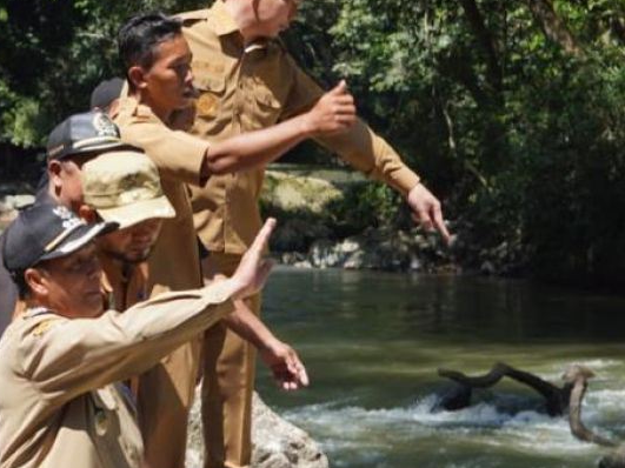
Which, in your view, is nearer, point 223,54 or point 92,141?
point 92,141

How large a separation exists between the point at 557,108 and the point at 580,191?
1.02m

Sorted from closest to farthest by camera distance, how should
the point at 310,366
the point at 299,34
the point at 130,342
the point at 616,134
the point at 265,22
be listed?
the point at 130,342 → the point at 265,22 → the point at 310,366 → the point at 616,134 → the point at 299,34

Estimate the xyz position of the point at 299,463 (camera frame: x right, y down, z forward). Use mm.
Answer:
(-47, 838, 6463)

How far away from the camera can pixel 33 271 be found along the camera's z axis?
11.6 ft

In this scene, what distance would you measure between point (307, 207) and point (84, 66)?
9.72 metres

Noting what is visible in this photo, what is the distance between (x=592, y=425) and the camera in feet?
43.7

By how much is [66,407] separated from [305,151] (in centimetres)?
3116

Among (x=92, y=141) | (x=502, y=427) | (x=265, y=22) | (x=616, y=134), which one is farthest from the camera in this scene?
(x=616, y=134)

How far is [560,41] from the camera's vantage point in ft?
69.1

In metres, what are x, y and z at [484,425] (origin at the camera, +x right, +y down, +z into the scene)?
(1.28, 1.43, 13.31)

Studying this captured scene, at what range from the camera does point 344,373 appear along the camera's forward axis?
1575 cm

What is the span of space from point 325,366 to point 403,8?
656 centimetres

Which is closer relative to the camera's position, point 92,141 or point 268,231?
point 268,231

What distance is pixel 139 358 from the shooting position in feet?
11.2

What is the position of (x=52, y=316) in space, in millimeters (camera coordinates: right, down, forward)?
(-514, 164, 3488)

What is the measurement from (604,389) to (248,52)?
32.9 ft

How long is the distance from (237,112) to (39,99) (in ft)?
100

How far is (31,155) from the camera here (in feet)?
124

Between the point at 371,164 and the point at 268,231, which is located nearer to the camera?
the point at 268,231

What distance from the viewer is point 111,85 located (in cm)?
525

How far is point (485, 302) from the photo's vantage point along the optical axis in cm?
2072

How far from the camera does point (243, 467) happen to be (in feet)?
17.8
